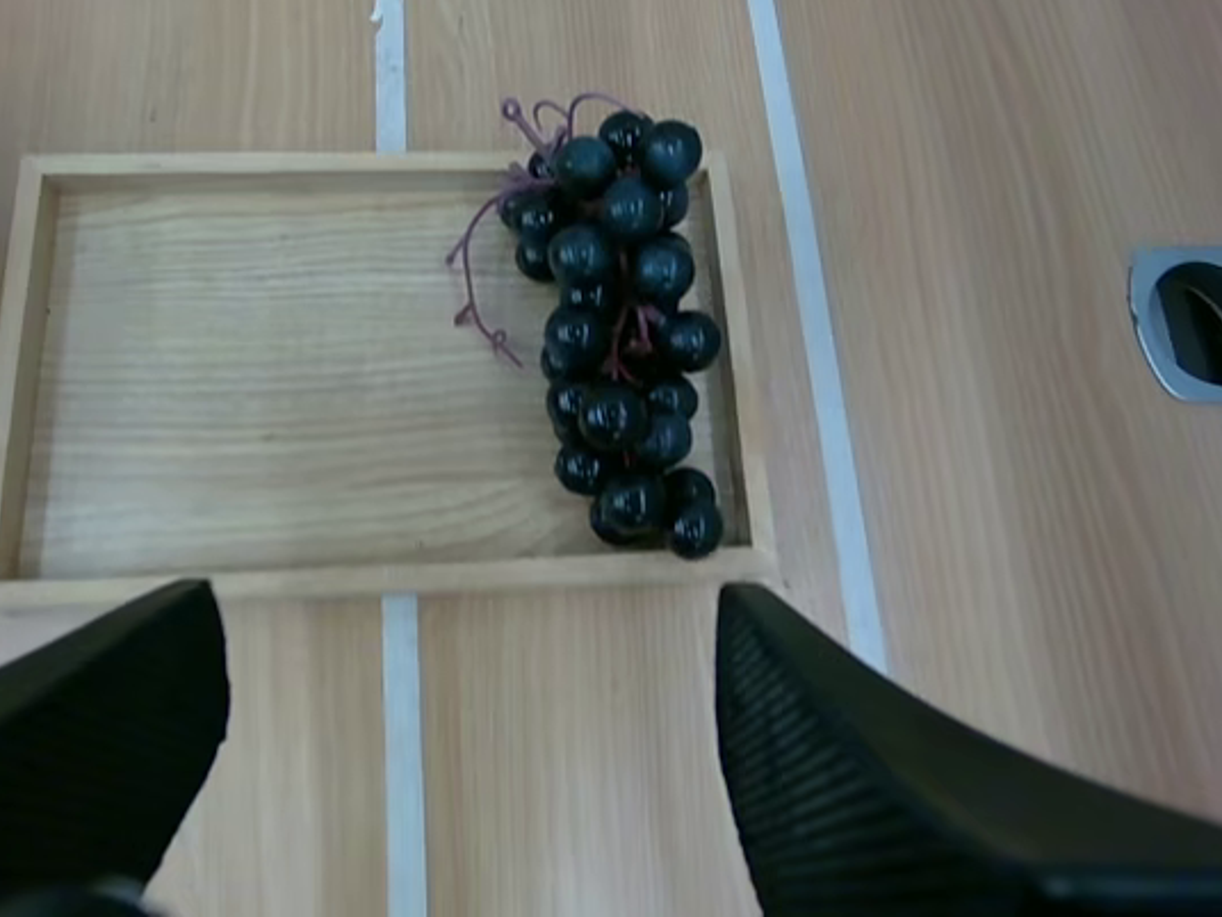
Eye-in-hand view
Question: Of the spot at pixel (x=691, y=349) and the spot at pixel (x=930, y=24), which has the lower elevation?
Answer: The spot at pixel (x=930, y=24).

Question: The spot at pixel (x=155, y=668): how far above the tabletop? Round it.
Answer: Approx. 21 centimeters.

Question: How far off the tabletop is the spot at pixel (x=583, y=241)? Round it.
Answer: Approx. 7 centimeters.

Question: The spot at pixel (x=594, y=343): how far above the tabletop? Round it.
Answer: Approx. 5 centimeters.

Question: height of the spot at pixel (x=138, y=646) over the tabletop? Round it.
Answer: Approx. 22 centimeters.

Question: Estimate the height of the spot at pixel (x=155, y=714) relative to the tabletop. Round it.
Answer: Approx. 21 centimeters.

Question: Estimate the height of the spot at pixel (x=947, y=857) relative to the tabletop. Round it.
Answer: Approx. 26 centimeters.

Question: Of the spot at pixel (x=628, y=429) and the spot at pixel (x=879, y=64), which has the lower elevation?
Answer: The spot at pixel (x=879, y=64).

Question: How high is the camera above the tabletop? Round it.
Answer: Approx. 32 centimeters.

